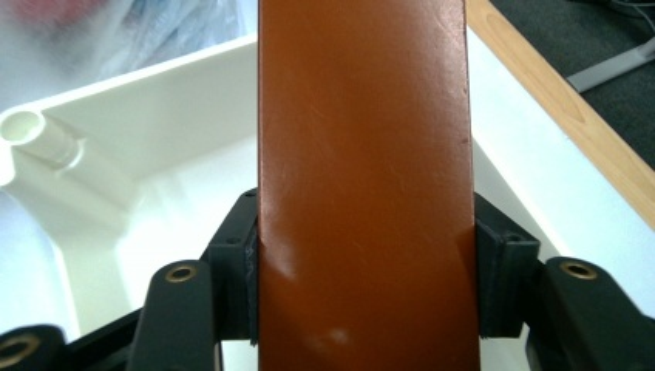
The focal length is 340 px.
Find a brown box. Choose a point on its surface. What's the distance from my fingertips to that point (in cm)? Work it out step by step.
Where the fingertips would meet: pixel (353, 211), depth ~ 11.2 cm
Brown box: pixel (363, 178), depth ~ 7.8 cm
Ahead = object depth - fingertip depth = 7.8 - 11.2 = -3.4 cm
Right of the fingertips ~ 0.0 cm
Down from the fingertips ~ -1.0 cm
Total distance = sqrt(ahead**2 + right**2 + down**2) = sqrt((-3.4)**2 + 0.0**2 + (-1.0)**2) = 3.5 cm
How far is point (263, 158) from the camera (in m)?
0.078
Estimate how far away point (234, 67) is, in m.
0.176
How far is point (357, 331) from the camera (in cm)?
7.6
